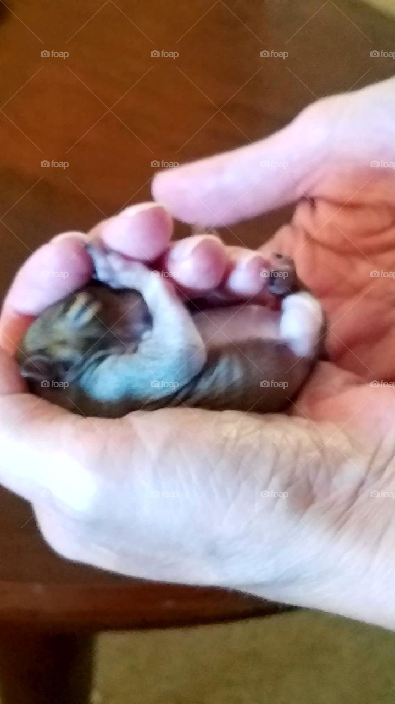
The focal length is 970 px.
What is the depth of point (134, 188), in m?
0.392
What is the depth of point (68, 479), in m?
0.268
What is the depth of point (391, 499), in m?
0.291
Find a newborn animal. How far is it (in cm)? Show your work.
Pixel: (171, 345)
Opposite edges: (21, 347), (318, 343)
Size in pixels = sqrt((318 - 21)**2 + (347 - 343)**2) = 297 px
Real size ~ 9.0 cm
Distance = focal length * real size / size in pixels = 970 * 9.0 / 297 = 29.4 cm
